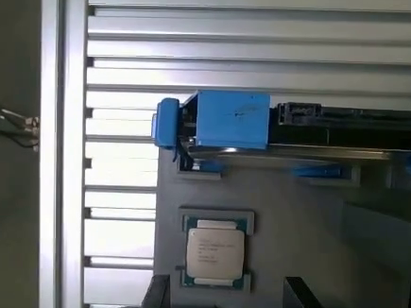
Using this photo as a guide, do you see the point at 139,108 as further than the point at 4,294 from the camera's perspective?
No

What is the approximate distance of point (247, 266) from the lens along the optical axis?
0.934 feet

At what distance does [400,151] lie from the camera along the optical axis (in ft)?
0.47

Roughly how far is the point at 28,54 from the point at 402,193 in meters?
1.10

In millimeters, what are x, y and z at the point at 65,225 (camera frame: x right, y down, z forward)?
(-114, 58, 296)

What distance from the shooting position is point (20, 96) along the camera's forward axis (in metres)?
1.09

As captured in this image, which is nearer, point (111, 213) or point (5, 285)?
point (111, 213)

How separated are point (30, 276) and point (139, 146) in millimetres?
1011

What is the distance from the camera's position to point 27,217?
1102mm

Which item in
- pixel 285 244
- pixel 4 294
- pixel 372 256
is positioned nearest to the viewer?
pixel 372 256

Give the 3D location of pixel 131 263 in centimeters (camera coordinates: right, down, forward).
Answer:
(-6.0, 8.9, 29.4)

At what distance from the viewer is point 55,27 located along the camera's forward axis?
296 mm

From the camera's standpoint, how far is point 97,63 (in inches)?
11.81

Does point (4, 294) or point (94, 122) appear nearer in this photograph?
point (94, 122)

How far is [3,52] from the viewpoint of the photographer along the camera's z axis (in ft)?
3.60

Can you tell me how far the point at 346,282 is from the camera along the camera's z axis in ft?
0.93

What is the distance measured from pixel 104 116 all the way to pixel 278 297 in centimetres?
19.9

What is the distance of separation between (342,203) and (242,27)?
0.514 feet

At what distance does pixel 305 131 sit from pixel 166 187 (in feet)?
0.54

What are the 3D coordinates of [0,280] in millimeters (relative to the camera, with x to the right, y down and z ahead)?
(-635, 393, 1101)

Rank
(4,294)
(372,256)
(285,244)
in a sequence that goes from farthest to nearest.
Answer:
(4,294) > (285,244) > (372,256)

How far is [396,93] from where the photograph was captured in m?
0.30

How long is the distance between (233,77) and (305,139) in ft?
0.55
